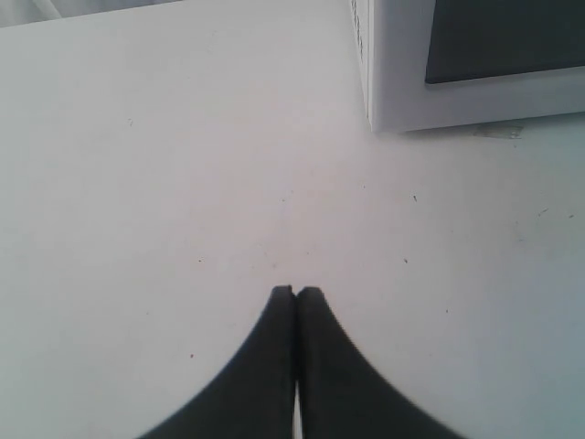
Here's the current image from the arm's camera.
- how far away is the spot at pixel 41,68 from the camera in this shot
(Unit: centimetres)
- About 72.3 cm.
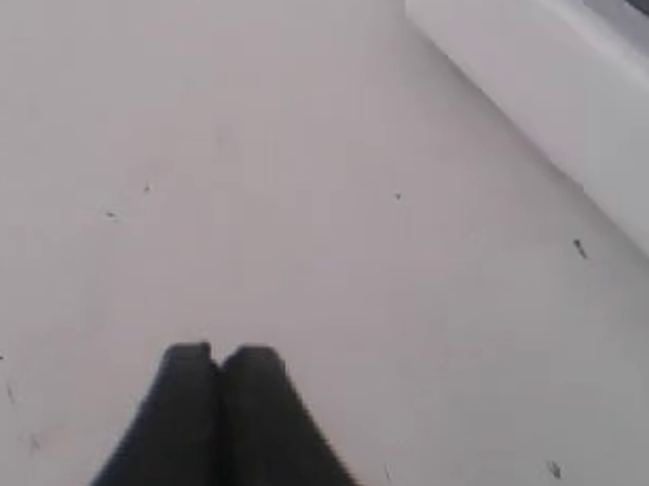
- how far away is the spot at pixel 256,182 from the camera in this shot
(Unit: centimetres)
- About 33.9 cm.
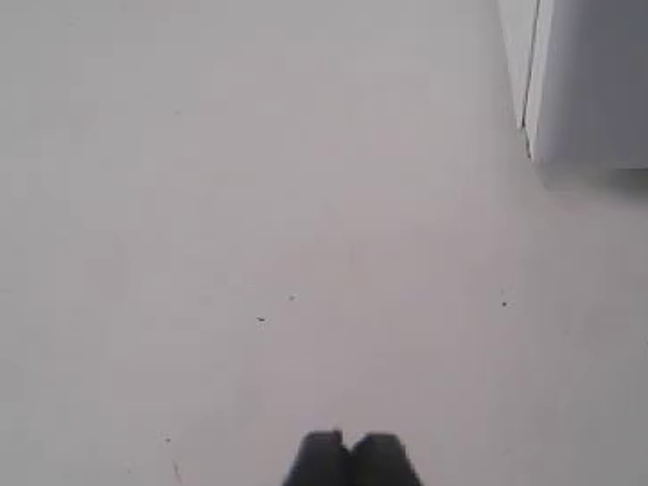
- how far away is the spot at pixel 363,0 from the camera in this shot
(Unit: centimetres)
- About 52.8 cm.
